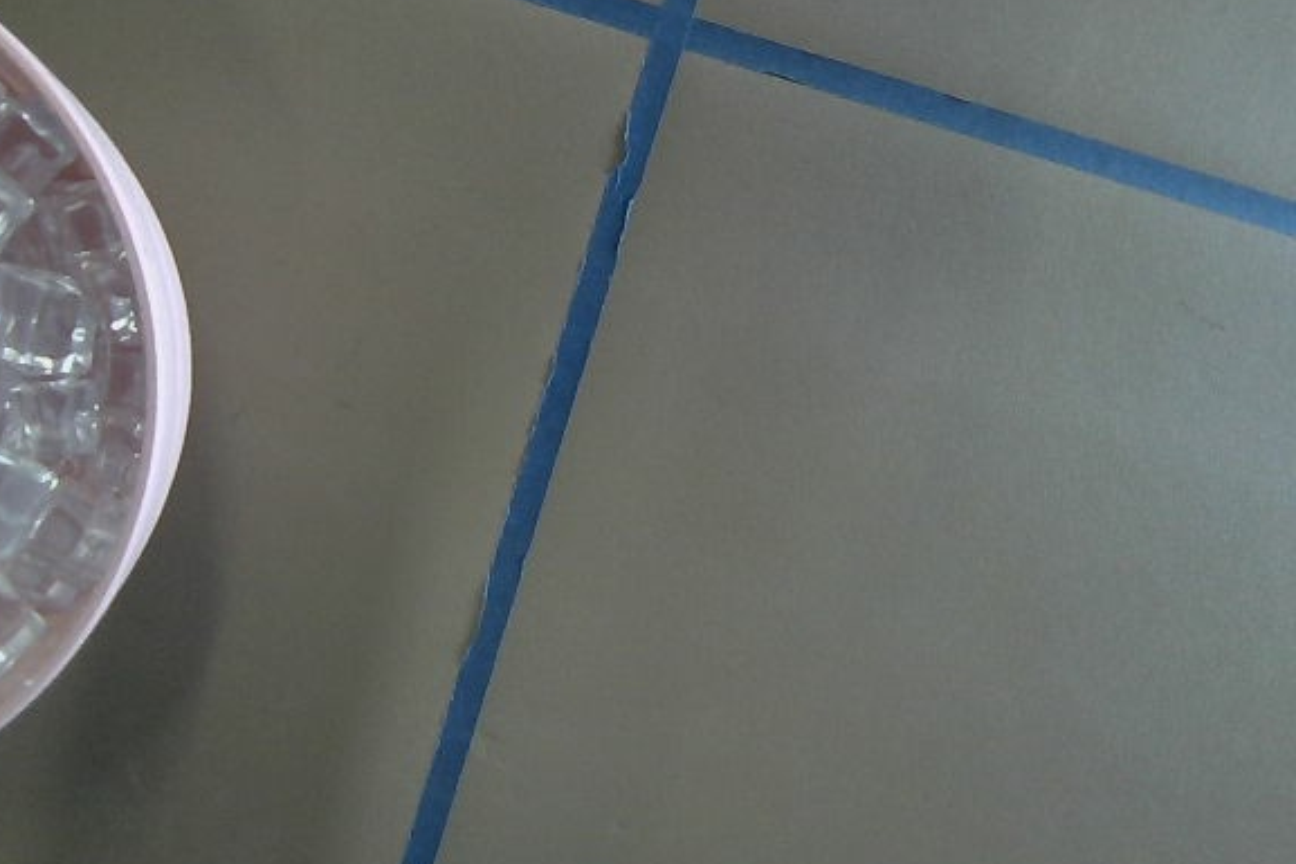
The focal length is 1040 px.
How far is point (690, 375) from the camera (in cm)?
31.9
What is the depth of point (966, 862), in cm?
32.9
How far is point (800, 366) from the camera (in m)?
0.319
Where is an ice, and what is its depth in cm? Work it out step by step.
Location: (41, 315)
Endpoints: (33, 371), (52, 274)
Size in the image = sqrt((52 - 33)^2 + (371 - 274)^2) = 99 px
Actual size: about 2.5 cm
Distance = focal length * actual size / size in the image = 1040 * 2.5 / 99 = 26.3 cm
